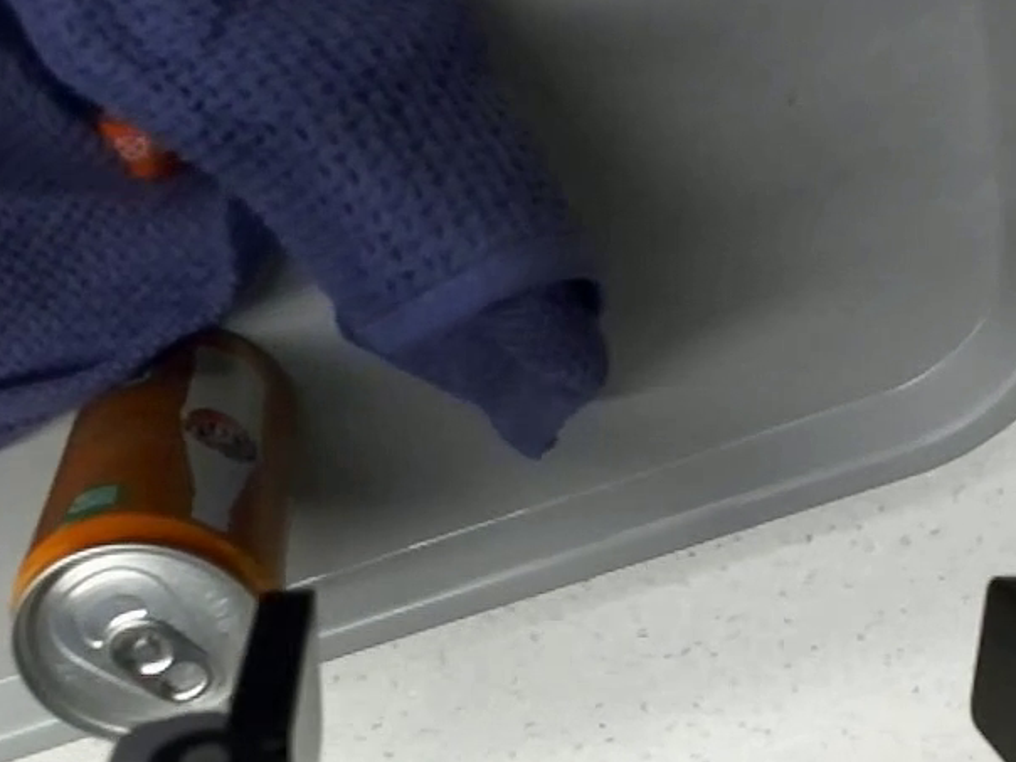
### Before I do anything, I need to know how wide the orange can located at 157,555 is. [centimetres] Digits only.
5.4

